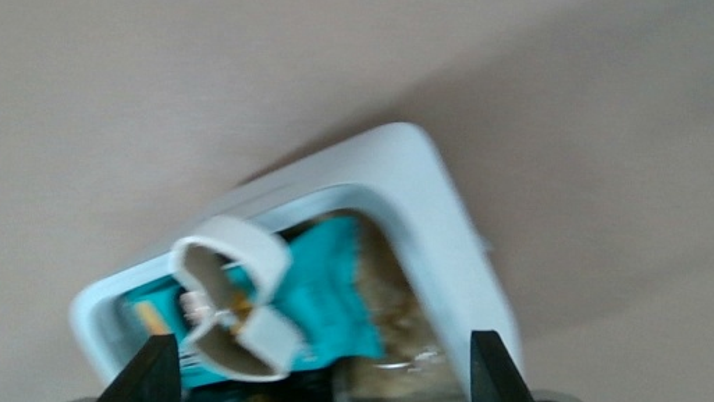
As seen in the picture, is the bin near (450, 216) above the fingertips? Yes.
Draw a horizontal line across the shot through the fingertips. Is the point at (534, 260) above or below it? In the shot, the point at (534, 260) is above the fingertips.
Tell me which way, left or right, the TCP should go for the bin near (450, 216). My answer: right.
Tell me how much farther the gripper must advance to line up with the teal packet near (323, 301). 1.7 inches or so.
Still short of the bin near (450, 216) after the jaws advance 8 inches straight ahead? No.
